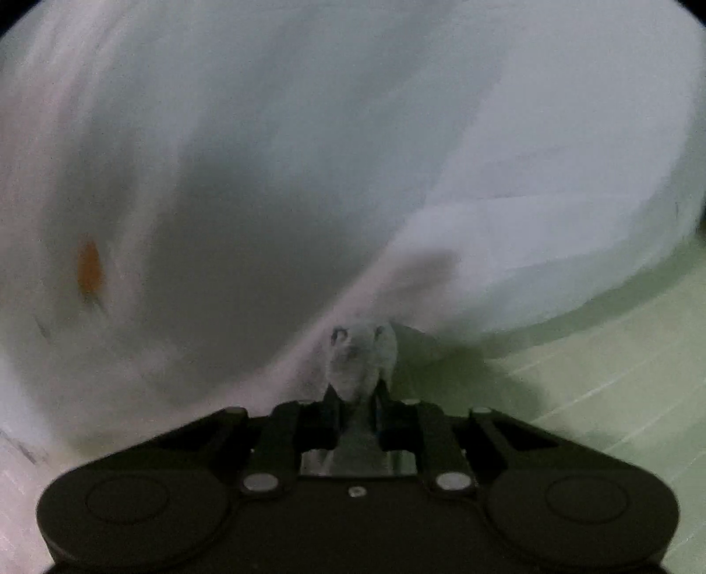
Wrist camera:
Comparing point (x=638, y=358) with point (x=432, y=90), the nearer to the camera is point (x=432, y=90).
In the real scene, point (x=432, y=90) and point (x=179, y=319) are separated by 21.8 cm, point to point.
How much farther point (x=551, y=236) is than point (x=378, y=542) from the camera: 12.8 cm.
